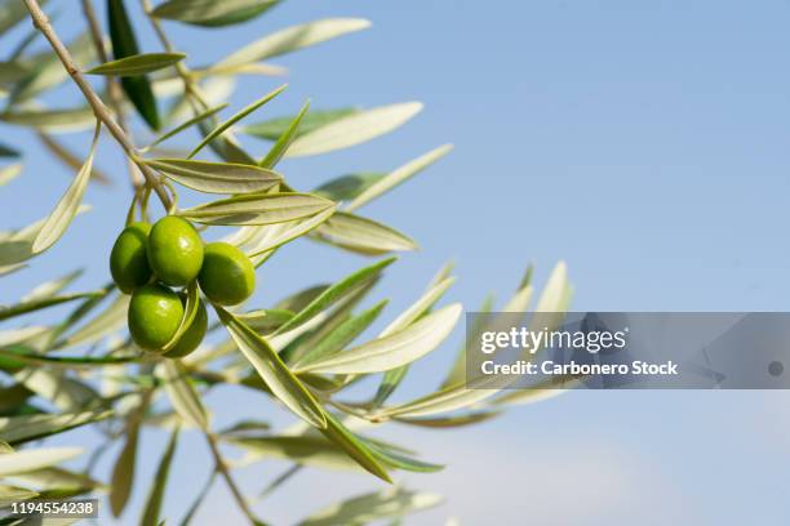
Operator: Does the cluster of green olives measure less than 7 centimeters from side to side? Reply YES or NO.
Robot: YES.
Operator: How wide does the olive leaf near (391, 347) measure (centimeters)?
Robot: Approximately 1.1 centimeters.
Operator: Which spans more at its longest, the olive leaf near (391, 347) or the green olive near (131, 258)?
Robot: The olive leaf.
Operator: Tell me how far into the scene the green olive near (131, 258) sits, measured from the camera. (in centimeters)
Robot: Approximately 49.0 centimeters.
